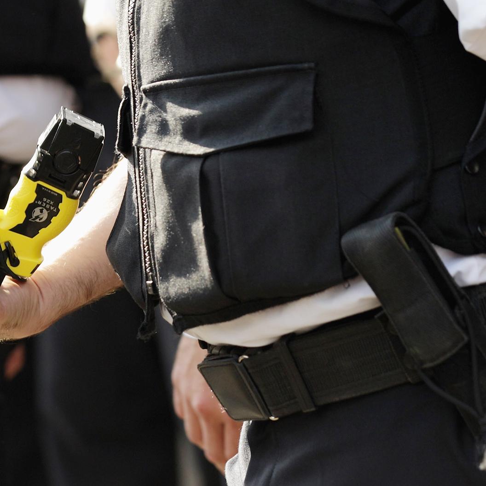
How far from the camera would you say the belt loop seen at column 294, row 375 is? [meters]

about 0.996 m

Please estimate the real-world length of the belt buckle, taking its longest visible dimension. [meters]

about 0.054 m

